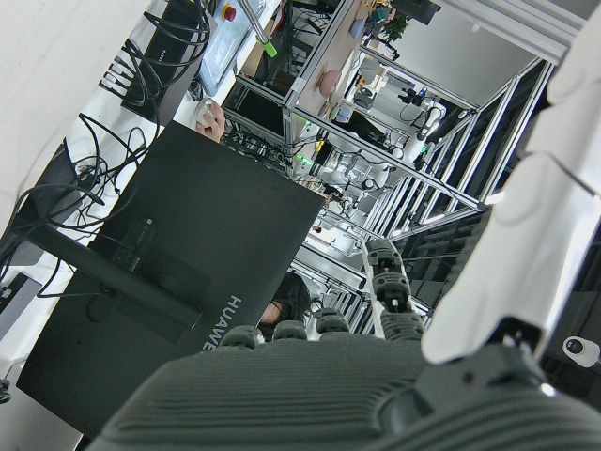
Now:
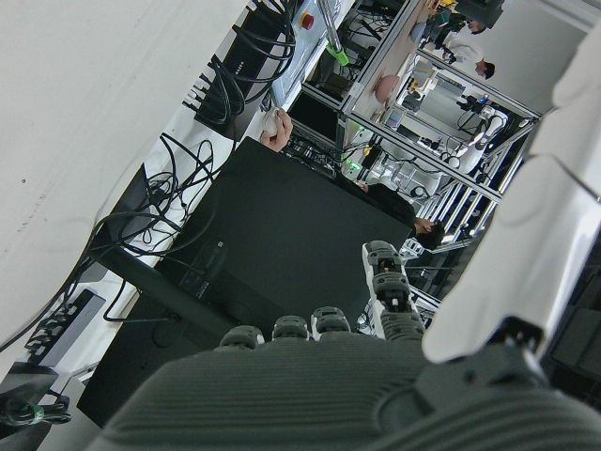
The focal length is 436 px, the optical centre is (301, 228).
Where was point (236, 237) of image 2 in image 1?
[164, 214]
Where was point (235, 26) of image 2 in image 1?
[147, 13]
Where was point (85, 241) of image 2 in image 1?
[9, 216]
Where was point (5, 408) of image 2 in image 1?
out of view
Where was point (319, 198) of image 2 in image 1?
[241, 174]
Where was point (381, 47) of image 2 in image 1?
[321, 43]
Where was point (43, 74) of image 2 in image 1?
out of view
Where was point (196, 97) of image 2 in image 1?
[117, 81]
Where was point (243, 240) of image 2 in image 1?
[171, 216]
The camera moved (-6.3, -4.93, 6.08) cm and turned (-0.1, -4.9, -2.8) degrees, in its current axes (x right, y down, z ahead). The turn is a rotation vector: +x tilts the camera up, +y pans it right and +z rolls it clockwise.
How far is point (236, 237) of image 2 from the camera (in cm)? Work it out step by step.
Match in image 1: (164, 214)
Lens distortion: small
Corrected for the turn = (164, 214) rotated by (0.1, 4.9, 2.8) degrees = (205, 208)
Parallax in x = 205 - 236 = -31 px
Pixels from centre = 205 - 301 = -96 px
Depth = (focal length * move right - pixels from centre * move ahead) / parallax = (436 * (-6.3) - (-96) * 6.08) / (-31) = (-2746.8 - (-583.68)) / (-31) = -2163.12 / (-31) = 69.8 cm
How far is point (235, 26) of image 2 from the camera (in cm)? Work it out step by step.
Match in image 1: (147, 13)
Lens distortion: small
Corrected for the turn = (147, 13) rotated by (0.1, 4.9, 2.8) degrees = (198, 11)
Parallax in x = 198 - 235 = -37 px
Pixels from centre = 198 - 301 = -103 px
Depth = (focal length * move right - pixels from centre * move ahead) / parallax = (436 * (-6.3) - (-103) * 6.08) / (-37) = (-2746.8 - (-626.24)) / (-37) = -2120.56 / (-37) = 57.3 cm
